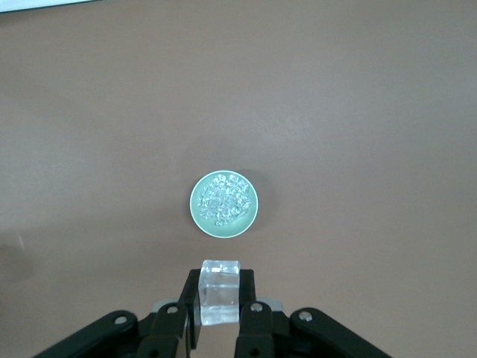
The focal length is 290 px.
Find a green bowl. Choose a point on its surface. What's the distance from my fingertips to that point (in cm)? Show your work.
Where the fingertips would meet: pixel (221, 285), depth ≈ 16.4 cm
Green bowl: pixel (226, 231), depth ≈ 59.2 cm
Forward = object depth − fingertip depth = 59.2 − 16.4 = 42.8 cm
Right of the fingertips ≈ -1.8 cm
Down from the fingertips ≈ 4.5 cm
Distance = √(forward² + right² + down²) = √(42.8² + (-1.8)² + 4.5²) = 43.1 cm
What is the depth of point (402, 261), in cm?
62.6
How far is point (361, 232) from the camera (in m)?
0.622
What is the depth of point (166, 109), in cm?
60.6
